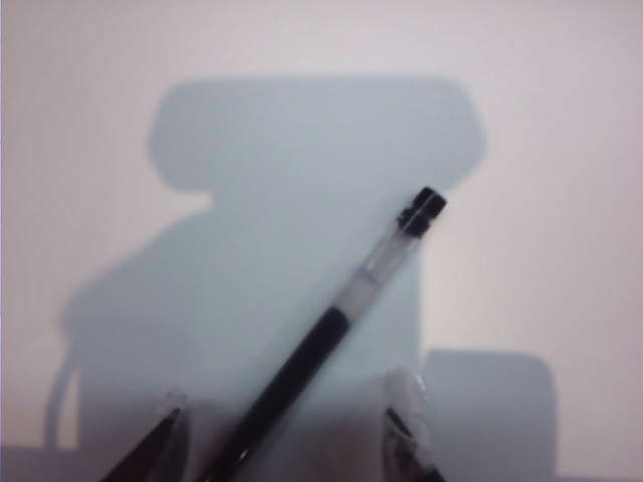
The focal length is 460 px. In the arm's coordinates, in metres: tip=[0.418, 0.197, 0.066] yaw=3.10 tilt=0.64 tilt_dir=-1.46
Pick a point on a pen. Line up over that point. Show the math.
Pen: pixel (405, 233)
Spot straight below the gripper: (299, 396)
Offset right in the image: about 0.025 m
Offset up in the image: about 0.040 m
Image right, in the arm's axes = (cos(yaw), sin(yaw)) = (cos(3.10), sin(3.10)) = (-0.999, 0.042)
Image up, in the arm's axes = (-sin(yaw), cos(yaw)) = (-0.042, -0.999)
Move = offset right * image right + offset up * image up = 0.025 * (-0.999, 0.042) + 0.040 * (-0.042, -0.999) = (-0.027, -0.039) m
Target = tip + move = (0.418, 0.197) + (-0.027, -0.039) = (0.391, 0.158) m
Length of the move = sqrt((-0.027)^2 + (-0.039)^2) = 0.047 m
Lined up before the move (within 0.02 m)? 0.047 >= 0.02, so no
